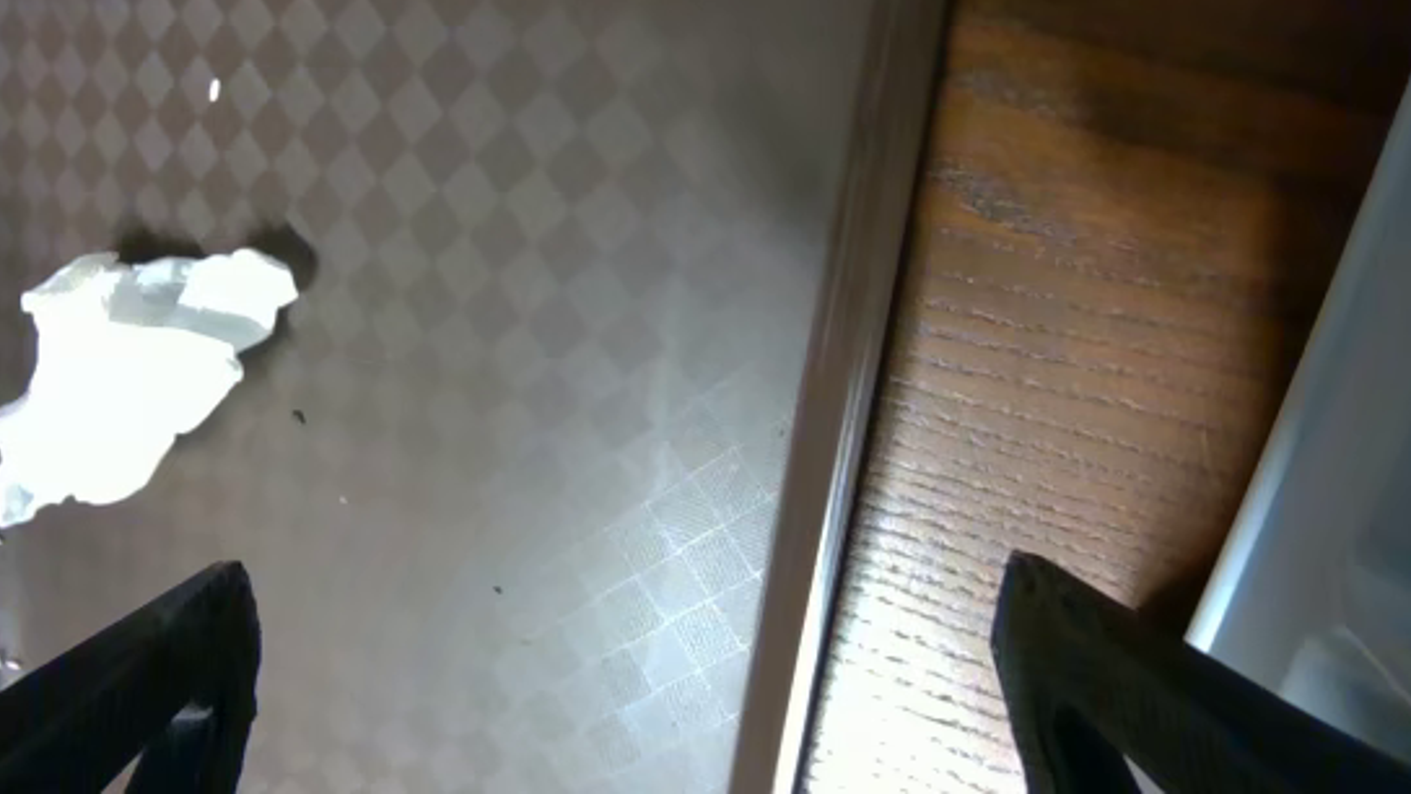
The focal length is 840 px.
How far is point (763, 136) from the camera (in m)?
0.167
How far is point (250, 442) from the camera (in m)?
0.235
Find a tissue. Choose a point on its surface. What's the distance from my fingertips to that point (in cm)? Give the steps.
Where the fingertips would meet: pixel (631, 632), depth ~ 9.5 cm
Tissue: pixel (149, 328), depth ~ 22.5 cm
Ahead = object depth - fingertip depth = 22.5 - 9.5 = 13.0 cm
Right of the fingertips ~ -13.0 cm
Down from the fingertips ~ -3.3 cm
Total distance = sqrt(ahead**2 + right**2 + down**2) = sqrt(13.0**2 + (-13.0)**2 + (-3.3)**2) = 18.7 cm
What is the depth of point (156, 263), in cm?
23.4
